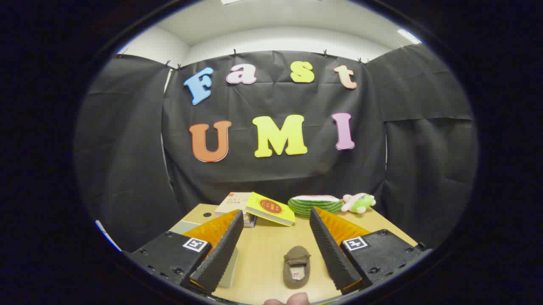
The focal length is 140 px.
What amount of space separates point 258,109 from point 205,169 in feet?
1.982

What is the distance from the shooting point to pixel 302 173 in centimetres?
88.1

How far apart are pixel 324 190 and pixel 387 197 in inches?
25.26

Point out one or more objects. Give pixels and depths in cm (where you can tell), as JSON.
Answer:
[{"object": "shoe", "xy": [296, 267]}, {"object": "table", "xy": [263, 250], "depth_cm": 42.6}]

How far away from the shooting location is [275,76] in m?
0.820

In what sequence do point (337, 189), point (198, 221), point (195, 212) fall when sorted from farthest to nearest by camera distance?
1. point (337, 189)
2. point (195, 212)
3. point (198, 221)

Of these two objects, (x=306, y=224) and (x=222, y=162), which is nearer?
(x=306, y=224)

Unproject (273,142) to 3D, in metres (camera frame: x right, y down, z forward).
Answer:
(-0.013, -0.090, 0.872)

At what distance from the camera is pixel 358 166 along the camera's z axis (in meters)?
0.876

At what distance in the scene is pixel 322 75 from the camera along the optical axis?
81.6cm

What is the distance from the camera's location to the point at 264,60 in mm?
801

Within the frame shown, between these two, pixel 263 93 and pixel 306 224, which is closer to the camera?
pixel 306 224

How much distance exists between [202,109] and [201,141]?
26.9cm

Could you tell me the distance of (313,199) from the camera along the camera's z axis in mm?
640

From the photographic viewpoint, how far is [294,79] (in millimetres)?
815

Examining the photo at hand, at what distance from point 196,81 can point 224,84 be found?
0.865 ft

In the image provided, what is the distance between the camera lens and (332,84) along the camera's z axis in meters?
0.822

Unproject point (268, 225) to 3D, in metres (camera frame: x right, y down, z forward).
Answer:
(-0.036, 0.433, 0.636)
